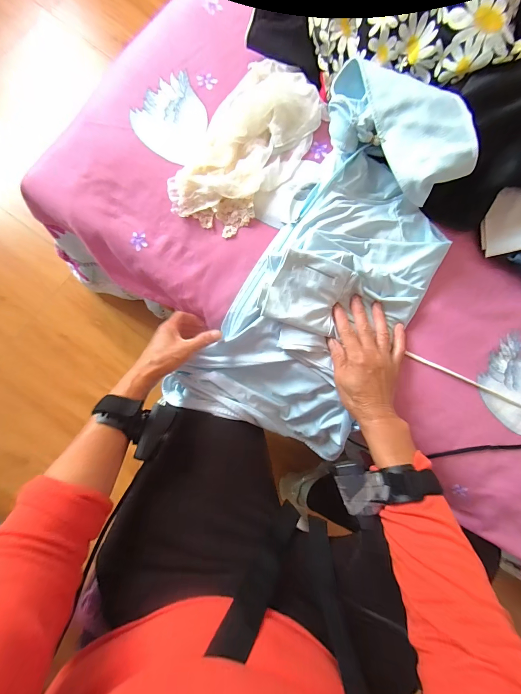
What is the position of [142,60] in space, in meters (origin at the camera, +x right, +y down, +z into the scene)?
(-0.172, -0.420, 0.436)

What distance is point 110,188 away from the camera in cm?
42.0

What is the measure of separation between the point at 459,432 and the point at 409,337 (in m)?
0.158

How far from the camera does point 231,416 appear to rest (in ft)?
1.474

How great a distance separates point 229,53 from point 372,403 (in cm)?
53.9

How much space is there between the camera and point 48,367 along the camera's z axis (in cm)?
93.2

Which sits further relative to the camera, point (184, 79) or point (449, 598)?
point (184, 79)

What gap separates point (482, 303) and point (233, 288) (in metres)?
0.367

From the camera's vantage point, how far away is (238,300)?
42.6 centimetres

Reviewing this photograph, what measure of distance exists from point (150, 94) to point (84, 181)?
0.155m

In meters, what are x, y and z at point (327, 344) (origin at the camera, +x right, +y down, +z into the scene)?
(0.093, -0.003, 0.415)

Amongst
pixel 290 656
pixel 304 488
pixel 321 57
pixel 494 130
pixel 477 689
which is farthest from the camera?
pixel 304 488

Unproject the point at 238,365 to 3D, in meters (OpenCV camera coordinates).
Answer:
(-0.034, 0.028, 0.460)

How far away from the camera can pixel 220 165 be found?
0.394 meters

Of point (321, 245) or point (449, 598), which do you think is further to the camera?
point (321, 245)

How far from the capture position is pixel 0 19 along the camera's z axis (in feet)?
3.311

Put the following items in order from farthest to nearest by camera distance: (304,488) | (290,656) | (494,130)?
(304,488) → (494,130) → (290,656)

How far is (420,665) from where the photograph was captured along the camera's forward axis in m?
0.261

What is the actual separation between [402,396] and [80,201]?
55.0cm

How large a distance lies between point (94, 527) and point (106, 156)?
1.523ft

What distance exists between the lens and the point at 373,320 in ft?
1.346

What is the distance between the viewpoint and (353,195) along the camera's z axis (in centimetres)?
40.1

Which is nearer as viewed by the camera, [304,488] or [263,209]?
[263,209]
